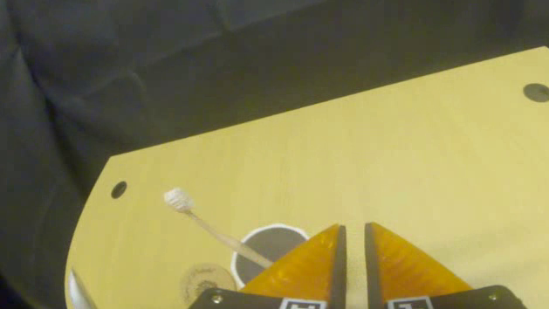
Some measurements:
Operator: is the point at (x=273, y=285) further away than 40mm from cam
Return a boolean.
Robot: True
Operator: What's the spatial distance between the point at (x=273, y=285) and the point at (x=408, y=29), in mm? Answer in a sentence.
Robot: The distance separating the point at (x=273, y=285) and the point at (x=408, y=29) is roughly 532mm.
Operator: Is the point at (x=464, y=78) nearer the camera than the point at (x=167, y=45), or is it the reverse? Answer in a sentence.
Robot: The nearer to the camera, of the point at (x=464, y=78) and the point at (x=167, y=45), is the point at (x=464, y=78).
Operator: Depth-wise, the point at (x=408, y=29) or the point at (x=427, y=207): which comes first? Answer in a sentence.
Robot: Of the point at (x=408, y=29) and the point at (x=427, y=207), the shallower in depth is the point at (x=427, y=207).
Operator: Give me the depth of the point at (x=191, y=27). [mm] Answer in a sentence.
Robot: The camera sees the point at (x=191, y=27) at a depth of 485mm.
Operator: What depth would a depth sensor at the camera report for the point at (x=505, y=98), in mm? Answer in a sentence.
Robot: From the viewpoint of this photo, the point at (x=505, y=98) is 350mm away.
